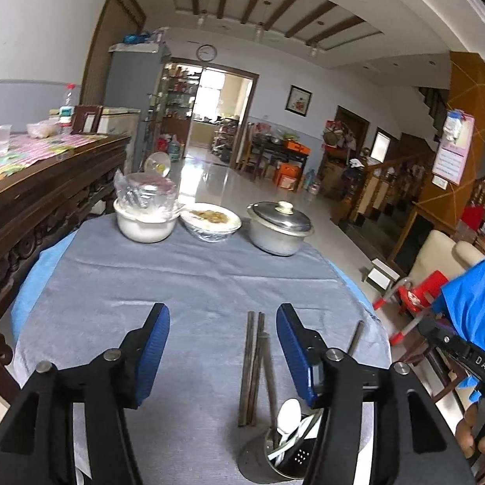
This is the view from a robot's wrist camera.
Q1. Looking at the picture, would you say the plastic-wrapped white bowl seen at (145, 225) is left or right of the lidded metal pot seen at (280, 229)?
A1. left

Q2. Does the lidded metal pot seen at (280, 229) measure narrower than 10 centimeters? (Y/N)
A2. N

